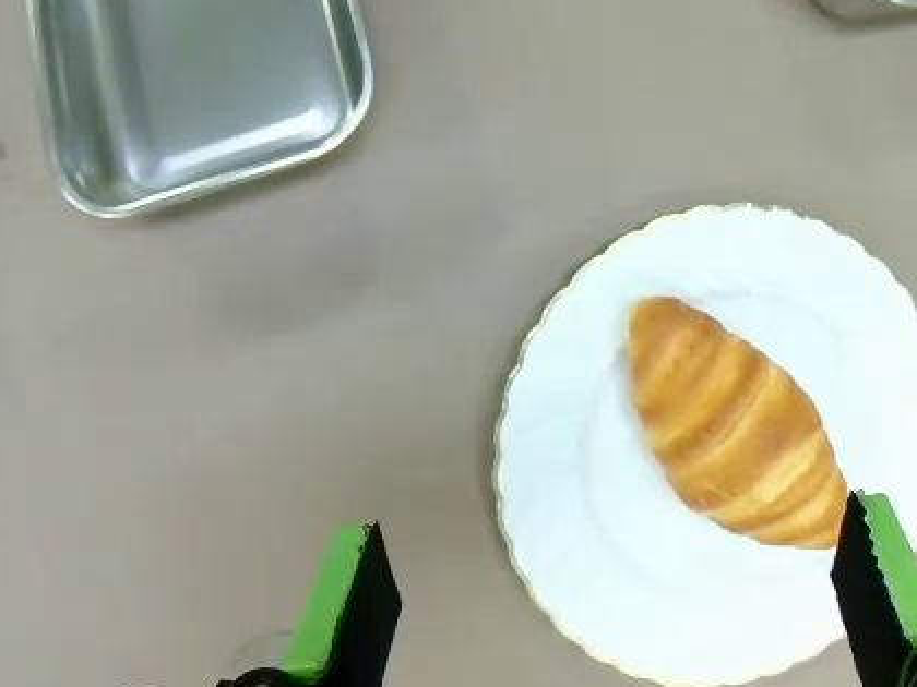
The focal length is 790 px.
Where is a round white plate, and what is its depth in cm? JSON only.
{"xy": [669, 596], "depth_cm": 34.5}
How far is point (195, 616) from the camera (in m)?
0.318
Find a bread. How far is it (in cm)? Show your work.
Pixel: (736, 437)
Edge pixels: (660, 461), (803, 390)
Span in pixels = √((803 − 660)² + (461 − 390)²) = 160 px
Actual span ≈ 6.7 cm
Depth = focal length × actual span / span in pixels = 790 × 6.7 / 160 = 33.1 cm
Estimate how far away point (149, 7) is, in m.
0.298
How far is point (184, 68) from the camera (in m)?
0.303
